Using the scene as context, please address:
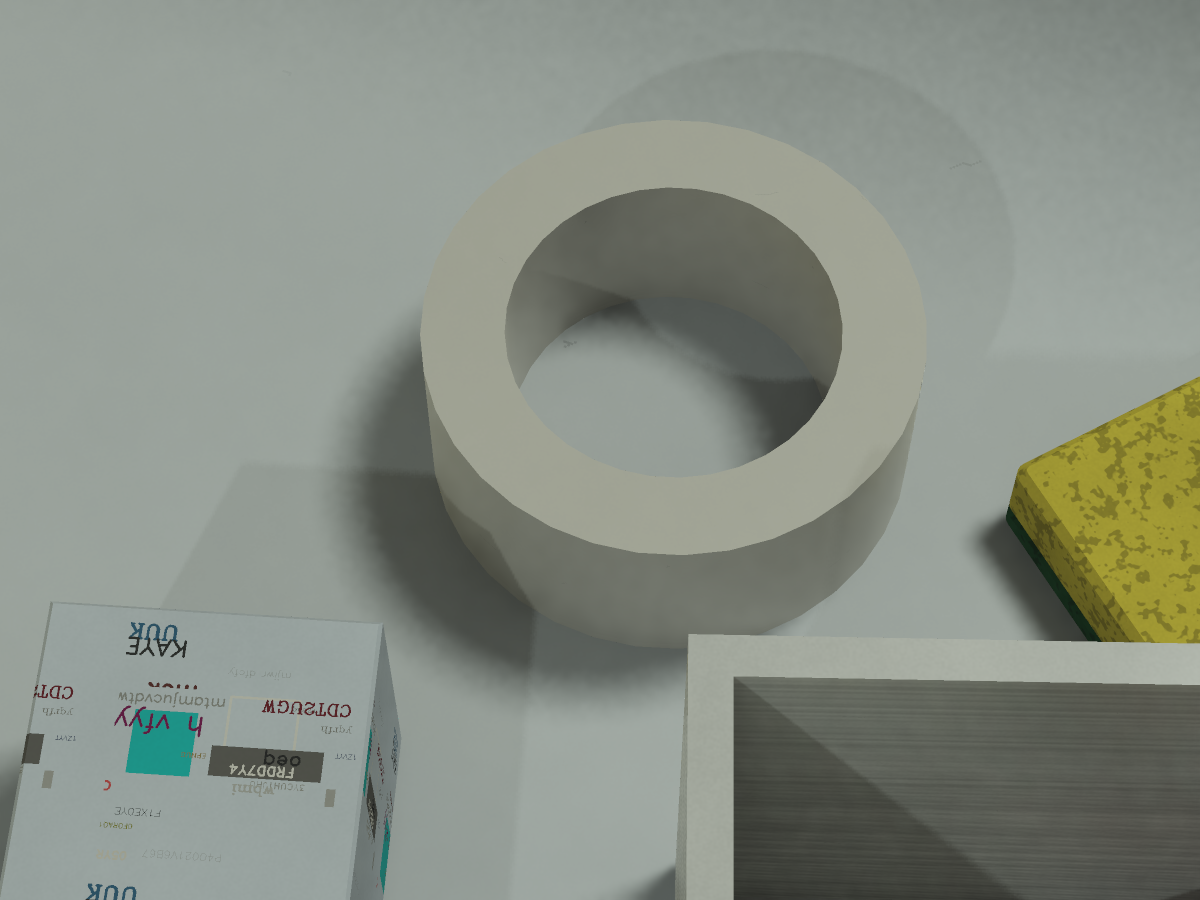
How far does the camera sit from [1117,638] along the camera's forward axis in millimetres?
650

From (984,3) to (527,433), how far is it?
0.199 m

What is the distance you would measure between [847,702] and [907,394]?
120mm

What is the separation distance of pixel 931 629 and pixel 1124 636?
0.154 ft

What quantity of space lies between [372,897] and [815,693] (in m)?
0.127

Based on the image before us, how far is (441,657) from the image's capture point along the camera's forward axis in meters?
0.667

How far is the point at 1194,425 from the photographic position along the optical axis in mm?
668

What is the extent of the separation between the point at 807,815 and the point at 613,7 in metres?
0.253

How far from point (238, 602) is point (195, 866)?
0.355ft

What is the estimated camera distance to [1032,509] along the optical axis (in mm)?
663

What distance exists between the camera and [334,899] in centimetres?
57.3

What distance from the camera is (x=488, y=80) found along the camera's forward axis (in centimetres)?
74.5

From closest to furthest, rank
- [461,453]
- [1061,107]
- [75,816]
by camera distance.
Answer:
[75,816]
[461,453]
[1061,107]

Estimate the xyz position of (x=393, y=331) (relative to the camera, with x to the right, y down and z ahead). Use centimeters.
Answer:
(-5.0, -2.9, 70.9)

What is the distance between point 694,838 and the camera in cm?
51.8

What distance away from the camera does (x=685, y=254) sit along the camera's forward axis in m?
0.696

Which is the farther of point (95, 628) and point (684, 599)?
point (684, 599)

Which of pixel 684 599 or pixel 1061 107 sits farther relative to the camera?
pixel 1061 107

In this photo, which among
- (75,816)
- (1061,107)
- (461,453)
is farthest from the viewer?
(1061,107)

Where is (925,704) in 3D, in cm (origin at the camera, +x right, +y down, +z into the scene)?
(6.1, 4.8, 54.3)

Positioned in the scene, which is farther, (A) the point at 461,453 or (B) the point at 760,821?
(A) the point at 461,453

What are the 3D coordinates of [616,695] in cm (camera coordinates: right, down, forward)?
(0.4, 5.6, 66.2)

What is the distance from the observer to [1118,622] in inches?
25.42
